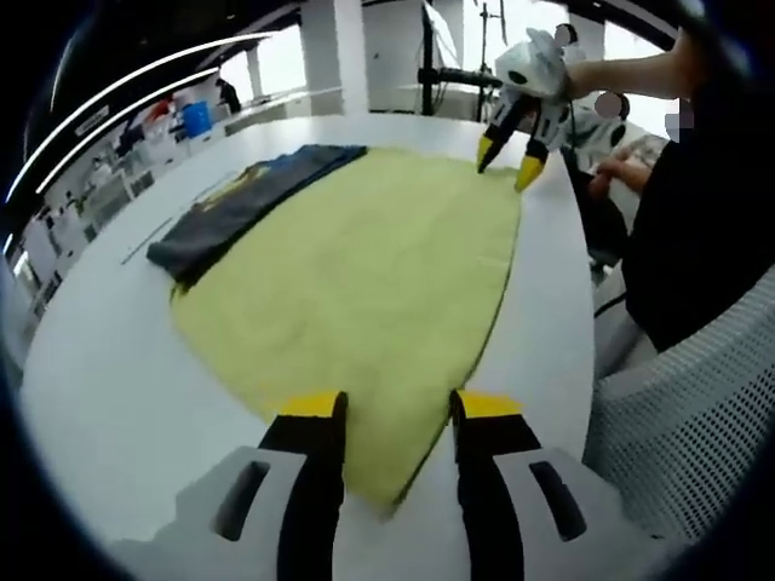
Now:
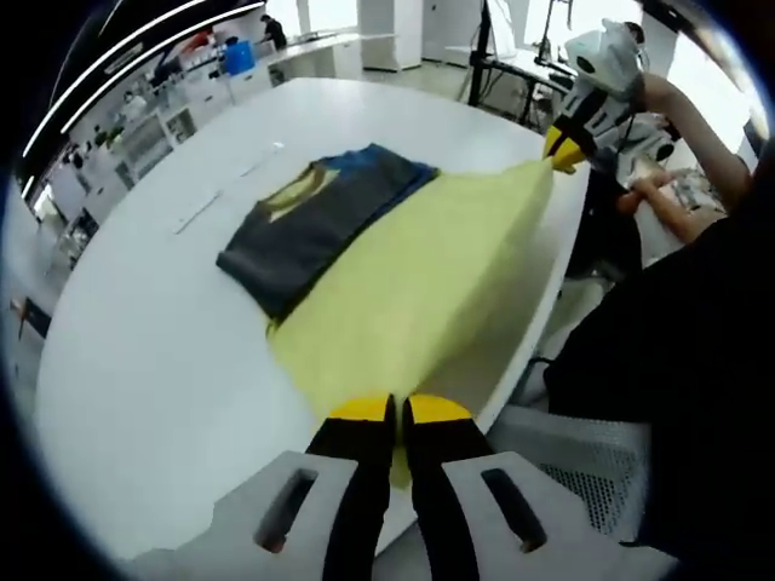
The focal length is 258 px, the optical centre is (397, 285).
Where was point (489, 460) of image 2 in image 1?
on the gripper
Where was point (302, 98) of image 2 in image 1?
[254, 138]
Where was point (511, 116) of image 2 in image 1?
hidden
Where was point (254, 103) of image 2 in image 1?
[209, 151]
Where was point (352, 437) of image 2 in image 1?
on the gripper
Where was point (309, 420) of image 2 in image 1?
hidden
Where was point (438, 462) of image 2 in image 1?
on the gripper
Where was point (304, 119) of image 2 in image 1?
[256, 149]
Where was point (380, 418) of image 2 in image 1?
on the gripper
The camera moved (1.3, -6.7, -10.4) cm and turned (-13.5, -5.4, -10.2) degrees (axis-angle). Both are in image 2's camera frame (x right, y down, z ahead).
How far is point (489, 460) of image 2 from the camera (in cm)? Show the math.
Match in image 1: it moves with the camera, so can't triangulate
Depth: about 6.1 cm
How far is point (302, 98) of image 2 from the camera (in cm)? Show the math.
Match in image 1: (254, 138)
Lens distortion: too large to triangulate
Depth: about 63.3 cm
